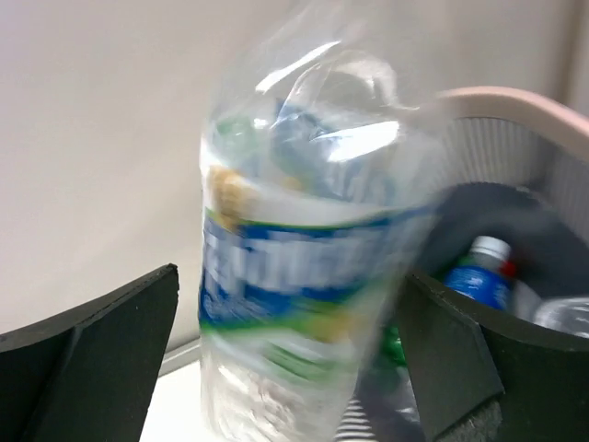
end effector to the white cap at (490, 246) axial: 135 mm.
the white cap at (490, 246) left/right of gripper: Right.
